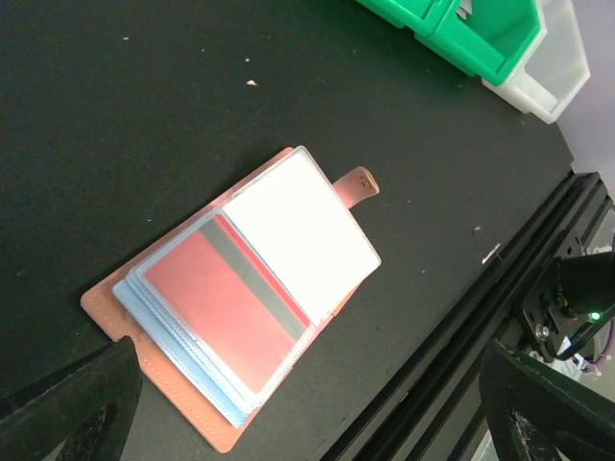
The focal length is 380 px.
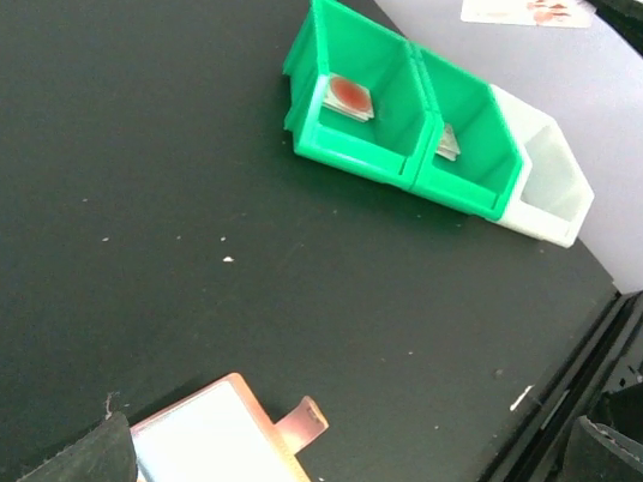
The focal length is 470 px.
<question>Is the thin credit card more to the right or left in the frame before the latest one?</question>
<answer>left</answer>
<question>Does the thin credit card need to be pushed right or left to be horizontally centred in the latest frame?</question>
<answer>left</answer>
